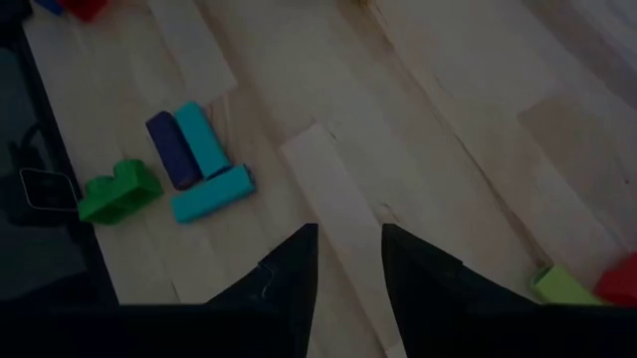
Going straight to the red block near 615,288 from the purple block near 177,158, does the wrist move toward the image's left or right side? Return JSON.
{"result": "right"}
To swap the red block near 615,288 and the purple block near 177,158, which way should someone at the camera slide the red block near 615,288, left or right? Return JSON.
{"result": "left"}
